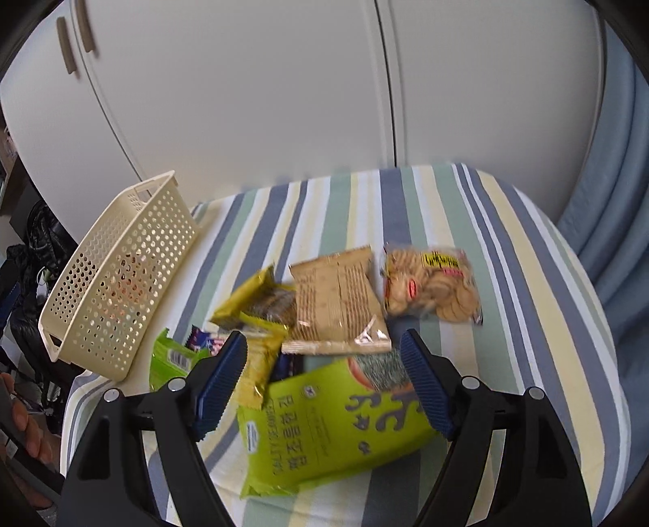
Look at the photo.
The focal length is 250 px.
(1) In this picture, how far from the camera is the green bag seen at column 336, row 425 (inches)?
Solution: 4.9
(2) Checking: how far is the green bag seen at column 336, row 425 from the spot at column 232, row 129 (inches)?
Solution: 14.5
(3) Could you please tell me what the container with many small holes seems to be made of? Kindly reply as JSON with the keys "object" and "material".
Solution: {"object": "container with many small holes", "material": "plastic"}
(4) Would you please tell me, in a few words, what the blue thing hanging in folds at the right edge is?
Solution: A blue curtain
(5) Say the depth of the spot at column 292, row 87. In inches, please.
Solution: 10.1
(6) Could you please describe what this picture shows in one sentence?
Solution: A black two-fingered gripper reaches toward a pile of packaged snacks on a striped fabric surface, with a cream perforated basket tipped on its side to the left and white cabinet doors behind.
